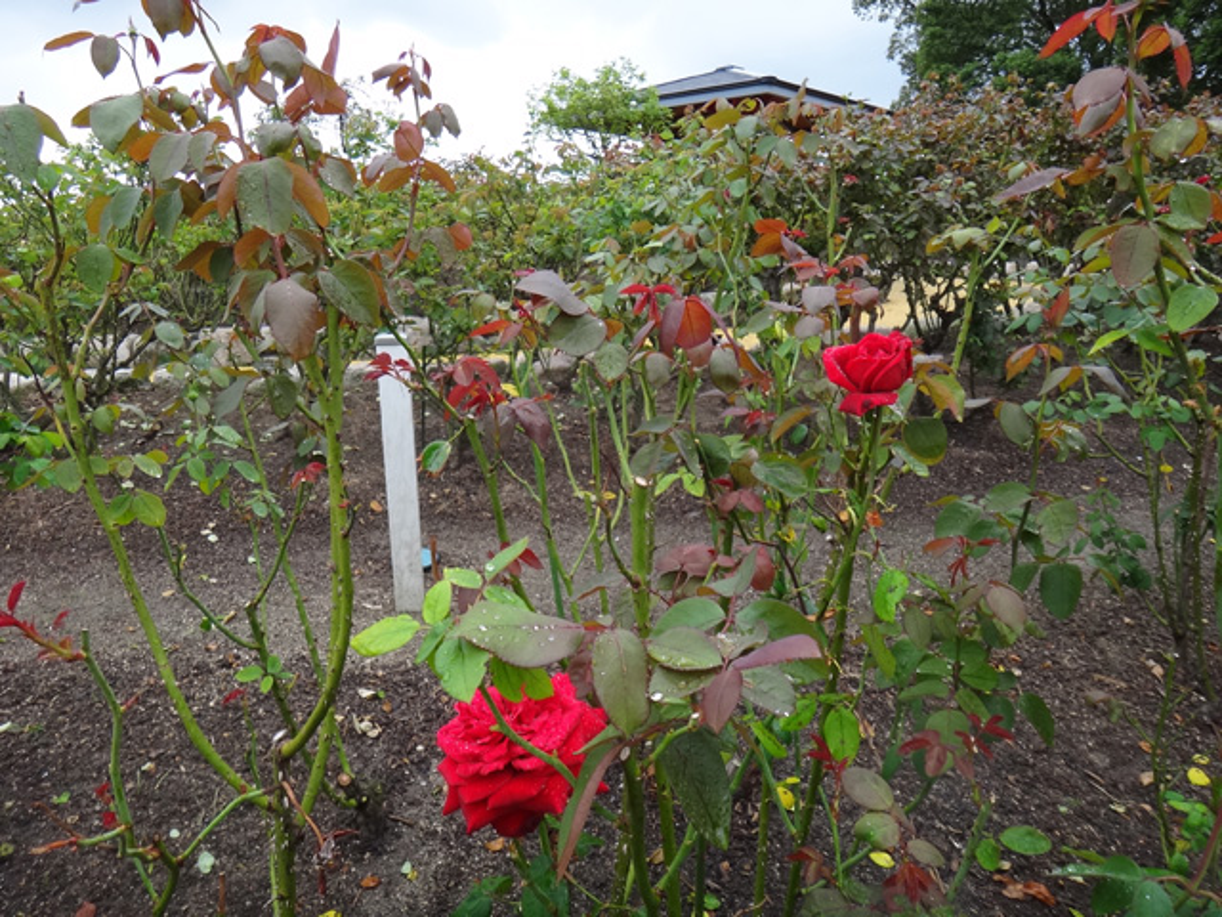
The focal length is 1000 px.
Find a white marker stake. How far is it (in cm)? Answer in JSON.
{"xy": [401, 482], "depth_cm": 182.1}
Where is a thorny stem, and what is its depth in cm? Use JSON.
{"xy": [119, 543], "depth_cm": 87.5}
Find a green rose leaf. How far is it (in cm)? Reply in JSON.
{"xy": [520, 635], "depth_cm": 54.0}
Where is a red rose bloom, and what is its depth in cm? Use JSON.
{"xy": [508, 765], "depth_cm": 69.8}
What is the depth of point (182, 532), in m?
2.524
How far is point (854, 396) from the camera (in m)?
0.703
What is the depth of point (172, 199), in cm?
77.8
